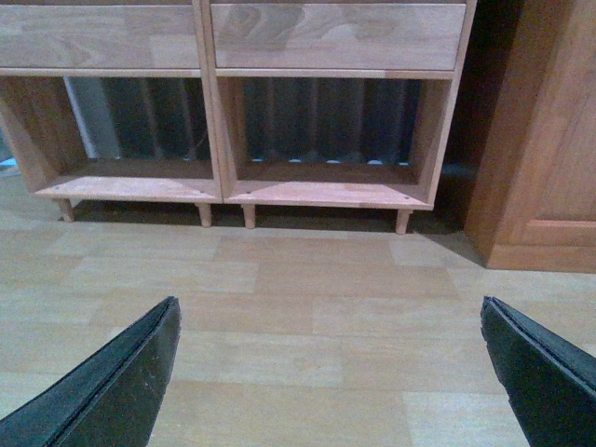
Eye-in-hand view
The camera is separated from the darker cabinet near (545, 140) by 80.0 cm.
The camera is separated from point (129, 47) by 86.4 cm.
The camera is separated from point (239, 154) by 115.6 cm.
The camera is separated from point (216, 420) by 62.3 cm.
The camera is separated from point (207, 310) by 84.6 cm.
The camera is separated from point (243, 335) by 78.5 cm.
